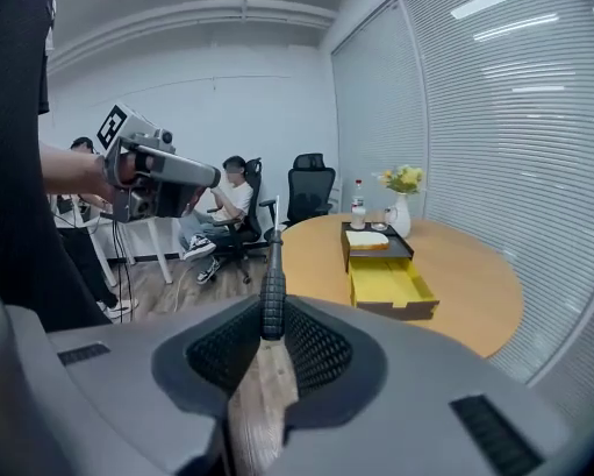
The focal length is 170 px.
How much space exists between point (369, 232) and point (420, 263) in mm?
213

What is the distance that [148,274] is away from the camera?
1.640 metres

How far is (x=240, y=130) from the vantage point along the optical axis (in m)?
1.630

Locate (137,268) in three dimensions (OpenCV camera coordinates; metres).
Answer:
(-1.971, 0.455, 1.703)

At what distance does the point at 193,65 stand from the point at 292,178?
5.880 ft

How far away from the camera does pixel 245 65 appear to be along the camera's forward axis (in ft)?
4.475

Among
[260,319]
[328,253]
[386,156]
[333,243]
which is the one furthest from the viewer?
[386,156]

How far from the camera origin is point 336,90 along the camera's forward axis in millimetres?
1567

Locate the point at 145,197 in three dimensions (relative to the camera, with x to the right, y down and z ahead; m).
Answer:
(-0.205, -0.050, 0.184)

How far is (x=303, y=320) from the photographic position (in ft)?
0.296

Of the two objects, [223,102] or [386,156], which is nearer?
[386,156]

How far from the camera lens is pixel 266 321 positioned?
0.354ft

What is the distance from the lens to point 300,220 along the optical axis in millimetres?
1821

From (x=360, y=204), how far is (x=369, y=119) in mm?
943

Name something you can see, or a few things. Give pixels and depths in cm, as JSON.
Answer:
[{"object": "yellow box", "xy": [393, 283], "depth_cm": 48.4}, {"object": "ribbed handle", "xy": [271, 298], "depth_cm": 11.3}]

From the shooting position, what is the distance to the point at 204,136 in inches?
60.94

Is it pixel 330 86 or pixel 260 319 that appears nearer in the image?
pixel 260 319

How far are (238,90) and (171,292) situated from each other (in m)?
2.261
